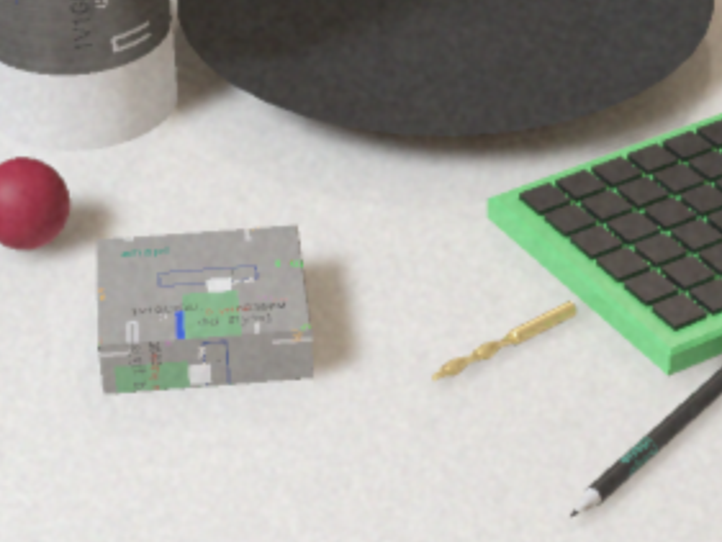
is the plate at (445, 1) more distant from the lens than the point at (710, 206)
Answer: Yes.
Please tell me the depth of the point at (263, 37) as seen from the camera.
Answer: 115.2 cm.
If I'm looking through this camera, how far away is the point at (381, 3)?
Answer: 118.4 cm.
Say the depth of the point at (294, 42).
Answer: 115.6 cm.
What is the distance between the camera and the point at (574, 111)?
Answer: 106.8 cm.
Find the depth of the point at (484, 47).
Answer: 114.9 cm.
